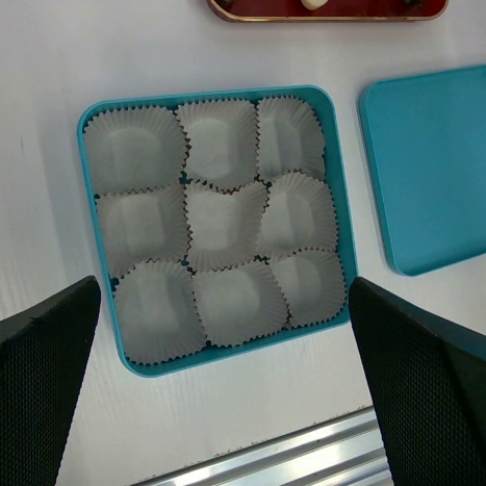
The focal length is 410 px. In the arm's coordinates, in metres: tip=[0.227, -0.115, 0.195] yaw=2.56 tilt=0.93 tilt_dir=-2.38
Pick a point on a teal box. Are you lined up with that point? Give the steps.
Teal box: pixel (311, 95)
Where the gripper would land if lowered straight down: (164, 267)
Gap right in the picture ≈ 0.107 m
Gap up in the picture ≈ 0.130 m
Picture right, in the arm's axes = (cos(yaw), sin(yaw)) = (cos(2.56), sin(2.56)) = (-0.836, 0.549)
Picture up, in the arm's axes = (-sin(yaw), cos(yaw)) = (-0.549, -0.836)
Move = gap right · picture right + gap up · picture up = 0.107 · (-0.836, 0.549) + 0.130 · (-0.549, -0.836) = (-0.161, -0.050) m
Target = tip + move = (0.227, -0.115) + (-0.161, -0.050) = (0.066, -0.165) m
Distance to move = √((-0.161)² + (-0.050)²) = 0.169 m
Lined up (within 0.02 m)? 0.169 ≥ 0.02, so no
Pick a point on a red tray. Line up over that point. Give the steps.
Red tray: pixel (258, 2)
Where the gripper would land if lowered straight down: (164, 267)
Gap right in the picture ≈ 0.079 m
Gap up in the picture ≈ 0.218 m
Picture right, in the arm's axes = (cos(yaw), sin(yaw)) = (cos(2.56), sin(2.56)) = (-0.836, 0.549)
Picture up, in the arm's axes = (-sin(yaw), cos(yaw)) = (-0.549, -0.836)
Move = gap right · picture right + gap up · picture up = 0.079 · (-0.836, 0.549) + 0.218 · (-0.549, -0.836) = (-0.186, -0.139) m
Target = tip + move = (0.227, -0.115) + (-0.186, -0.139) = (0.041, -0.254) m
Distance to move = √((-0.186)² + (-0.139)²) = 0.232 m
Lined up before the move (within 0.02 m)? 0.232 ≥ 0.02, so no
